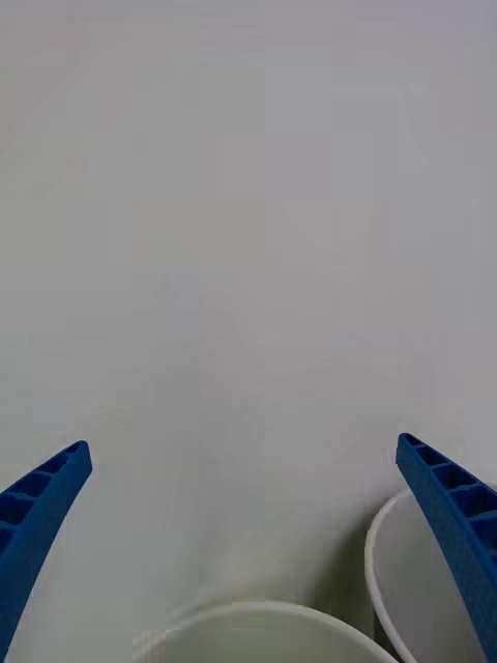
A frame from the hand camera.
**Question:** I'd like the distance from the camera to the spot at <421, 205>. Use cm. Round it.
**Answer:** 33 centimeters

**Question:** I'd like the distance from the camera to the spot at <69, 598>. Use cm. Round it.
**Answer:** 22 centimeters

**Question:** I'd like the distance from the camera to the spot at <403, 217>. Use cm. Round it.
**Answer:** 32 centimeters

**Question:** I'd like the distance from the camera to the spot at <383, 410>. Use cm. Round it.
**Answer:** 32 centimeters

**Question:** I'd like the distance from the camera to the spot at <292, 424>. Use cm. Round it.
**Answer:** 28 centimeters

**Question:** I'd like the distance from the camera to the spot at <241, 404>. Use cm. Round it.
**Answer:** 26 centimeters

